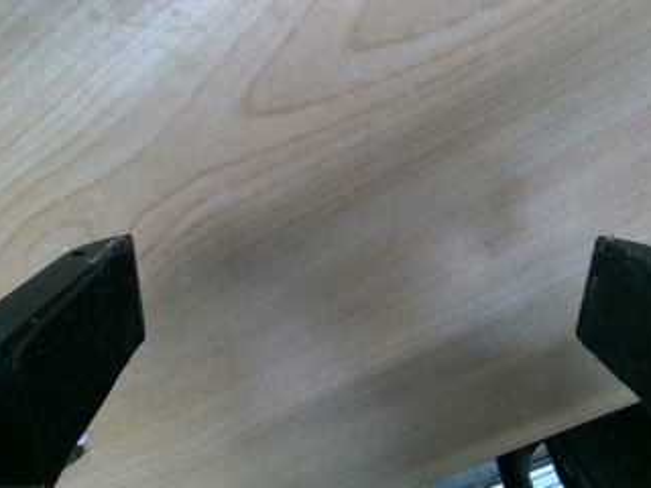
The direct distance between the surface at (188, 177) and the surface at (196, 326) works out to 4 cm.
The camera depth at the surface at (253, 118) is 11 cm.
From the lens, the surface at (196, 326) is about 13 cm away.
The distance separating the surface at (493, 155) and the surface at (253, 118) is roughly 6 cm.
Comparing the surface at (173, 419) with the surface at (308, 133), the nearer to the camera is the surface at (308, 133).
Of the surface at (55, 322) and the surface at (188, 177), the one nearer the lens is the surface at (55, 322).
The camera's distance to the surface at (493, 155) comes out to 11 cm.
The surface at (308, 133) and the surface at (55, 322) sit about 7 cm from each other.
